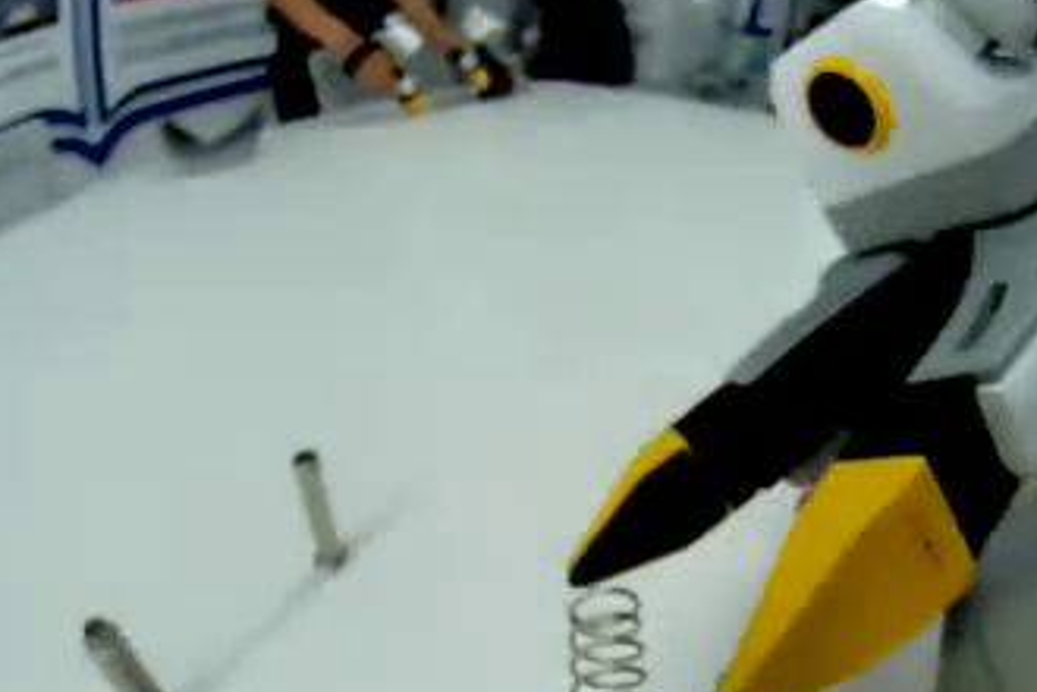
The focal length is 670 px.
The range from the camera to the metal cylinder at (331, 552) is 27 cm.
